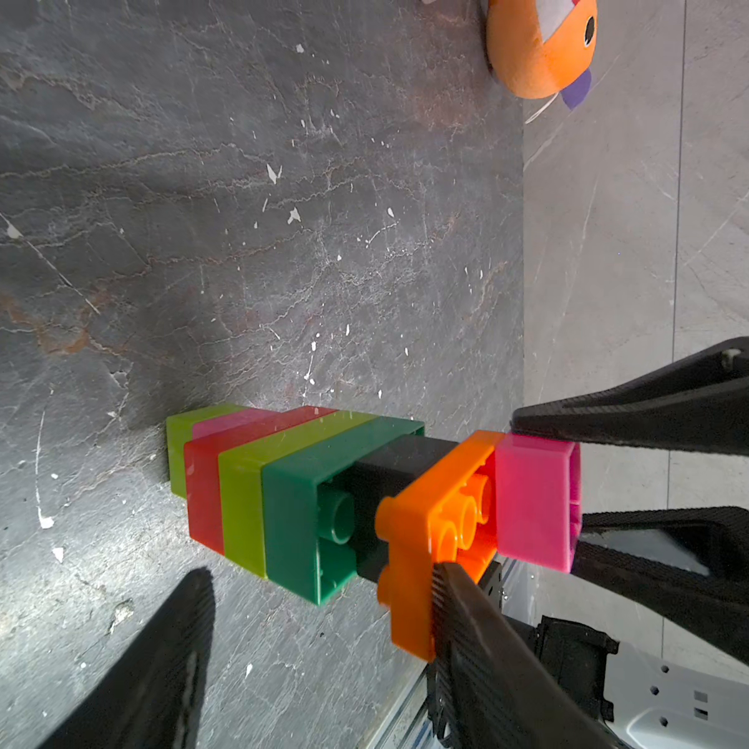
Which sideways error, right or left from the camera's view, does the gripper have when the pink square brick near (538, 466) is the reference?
left
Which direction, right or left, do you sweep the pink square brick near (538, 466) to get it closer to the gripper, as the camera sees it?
left
